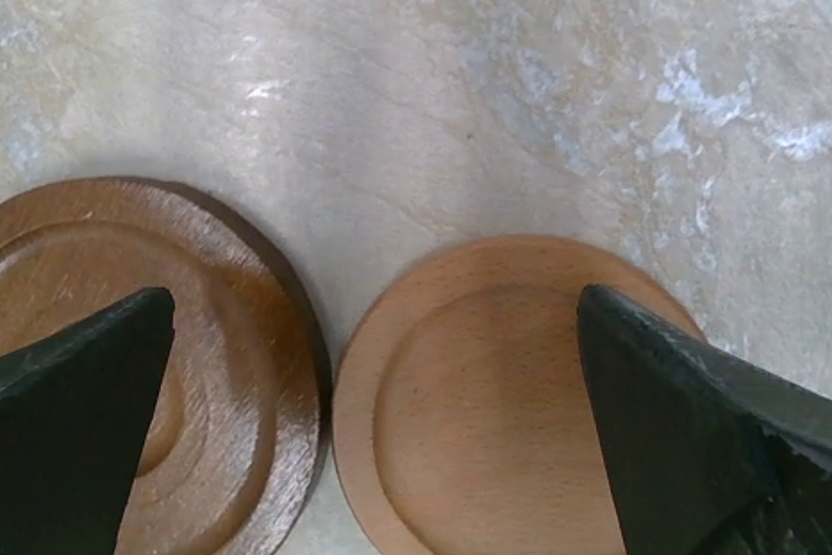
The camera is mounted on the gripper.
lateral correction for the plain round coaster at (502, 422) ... right
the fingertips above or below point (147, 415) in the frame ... above
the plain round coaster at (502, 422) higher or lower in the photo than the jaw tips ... lower
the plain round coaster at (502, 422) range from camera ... 15.9cm
